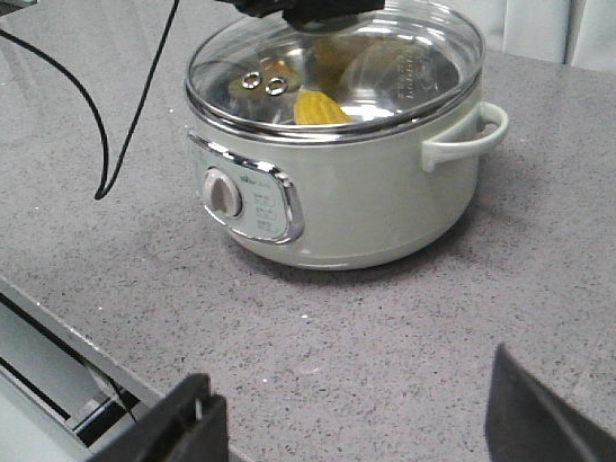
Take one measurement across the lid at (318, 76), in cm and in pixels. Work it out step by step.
Real span ≈ 22.7 cm
Edge pixels: (187, 92), (483, 56)
Apparent span = sqrt((483 - 187)^2 + (92 - 56)^2) = 298 px
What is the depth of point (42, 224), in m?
0.549
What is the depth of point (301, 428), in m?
0.362
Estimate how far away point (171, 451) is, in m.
0.088
